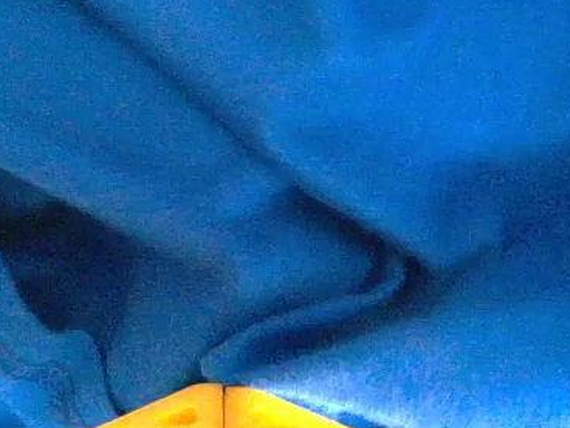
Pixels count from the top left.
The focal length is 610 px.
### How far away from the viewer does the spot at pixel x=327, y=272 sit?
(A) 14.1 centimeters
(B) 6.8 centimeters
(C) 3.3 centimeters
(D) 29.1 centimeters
A

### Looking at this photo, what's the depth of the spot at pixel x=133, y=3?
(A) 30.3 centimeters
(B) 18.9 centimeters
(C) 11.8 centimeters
C

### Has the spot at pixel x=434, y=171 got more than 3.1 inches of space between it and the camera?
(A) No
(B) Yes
B

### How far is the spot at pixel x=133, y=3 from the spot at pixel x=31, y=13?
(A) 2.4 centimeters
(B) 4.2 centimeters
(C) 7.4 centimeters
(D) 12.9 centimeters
A

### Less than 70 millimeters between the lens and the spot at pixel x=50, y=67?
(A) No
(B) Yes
A

